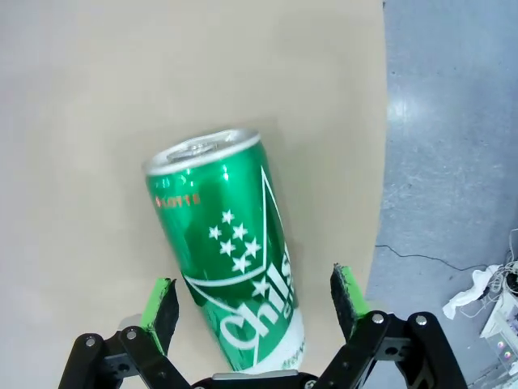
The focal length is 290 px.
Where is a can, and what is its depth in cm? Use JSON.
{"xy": [231, 260], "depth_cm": 11.3}
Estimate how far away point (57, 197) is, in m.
0.161
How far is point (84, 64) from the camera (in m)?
0.131
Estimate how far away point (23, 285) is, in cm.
19.4
